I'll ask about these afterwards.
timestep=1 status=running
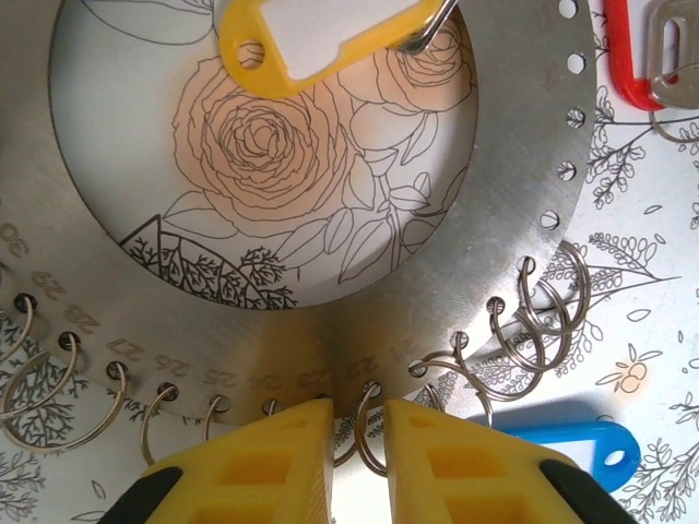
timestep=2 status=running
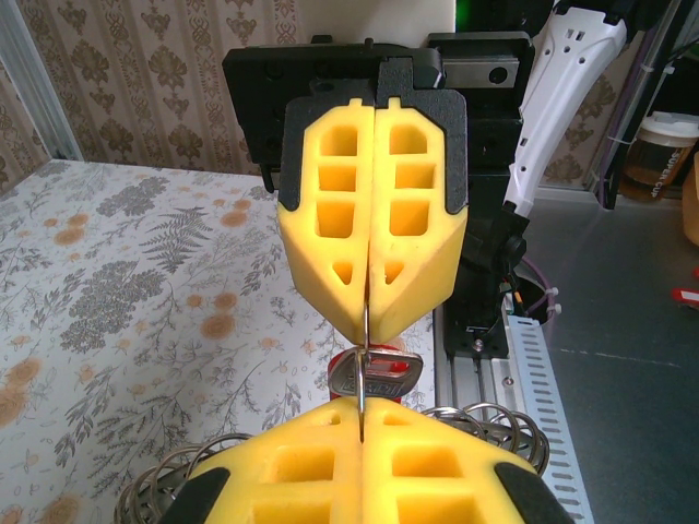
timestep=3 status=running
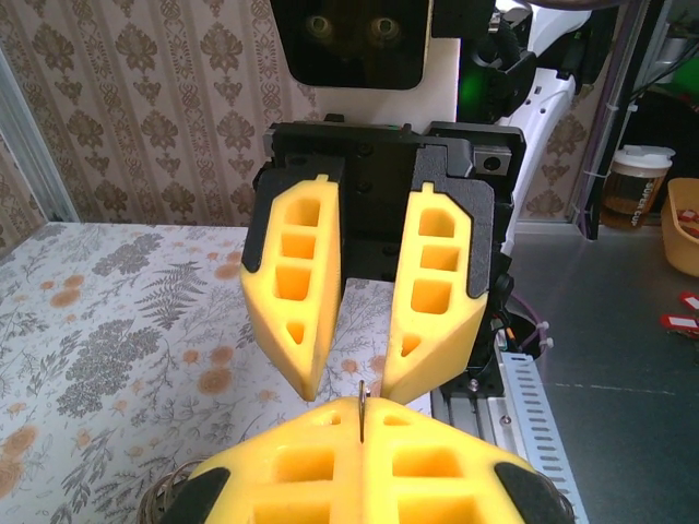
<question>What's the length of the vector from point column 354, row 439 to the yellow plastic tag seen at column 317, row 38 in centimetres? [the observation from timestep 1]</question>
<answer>9.1 cm.</answer>
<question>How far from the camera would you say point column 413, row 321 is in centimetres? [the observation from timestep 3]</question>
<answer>11.4 cm.</answer>
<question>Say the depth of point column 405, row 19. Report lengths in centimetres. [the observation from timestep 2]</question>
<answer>14.8 cm.</answer>
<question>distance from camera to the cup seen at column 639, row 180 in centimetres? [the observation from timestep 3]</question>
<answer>69.3 cm.</answer>
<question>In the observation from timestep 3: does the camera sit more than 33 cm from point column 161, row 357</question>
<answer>Yes.</answer>
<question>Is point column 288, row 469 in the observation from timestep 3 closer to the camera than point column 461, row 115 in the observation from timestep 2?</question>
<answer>Yes.</answer>
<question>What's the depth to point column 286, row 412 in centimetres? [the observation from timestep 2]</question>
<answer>42.7 cm.</answer>
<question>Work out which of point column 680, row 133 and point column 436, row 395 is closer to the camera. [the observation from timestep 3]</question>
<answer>Point column 436, row 395.</answer>
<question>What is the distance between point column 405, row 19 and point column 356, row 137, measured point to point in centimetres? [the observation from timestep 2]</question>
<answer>5.9 cm.</answer>
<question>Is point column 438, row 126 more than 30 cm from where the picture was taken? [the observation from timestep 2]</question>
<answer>No.</answer>
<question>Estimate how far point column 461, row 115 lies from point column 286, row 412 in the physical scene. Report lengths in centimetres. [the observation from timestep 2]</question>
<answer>37.5 cm.</answer>
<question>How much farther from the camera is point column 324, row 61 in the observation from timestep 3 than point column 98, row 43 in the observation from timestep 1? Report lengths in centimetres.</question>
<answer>4.6 cm.</answer>
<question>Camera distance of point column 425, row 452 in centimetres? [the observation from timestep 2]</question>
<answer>7.2 cm.</answer>
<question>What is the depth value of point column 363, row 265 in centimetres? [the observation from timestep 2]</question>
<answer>10.5 cm.</answer>
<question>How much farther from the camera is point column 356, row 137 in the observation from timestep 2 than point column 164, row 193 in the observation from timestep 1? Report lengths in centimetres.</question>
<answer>3.0 cm.</answer>
